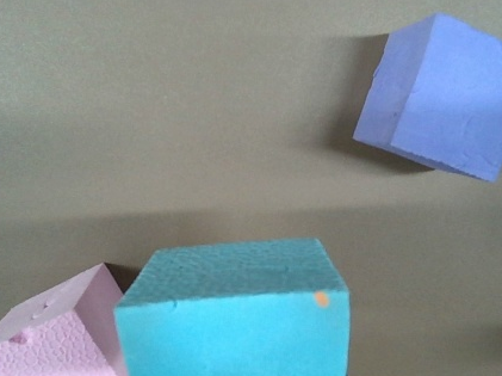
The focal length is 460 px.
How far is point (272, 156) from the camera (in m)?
0.27
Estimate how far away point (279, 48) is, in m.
0.25
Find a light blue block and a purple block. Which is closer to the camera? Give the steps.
Light blue block: at (234, 330), depth ≈ 11.5 cm
Purple block: at (452, 91), depth ≈ 21.1 cm
Depths: 11.5 < 21.1
Answer: light blue block
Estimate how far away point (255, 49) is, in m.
0.25
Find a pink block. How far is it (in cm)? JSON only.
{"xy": [49, 363], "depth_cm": 21.7}
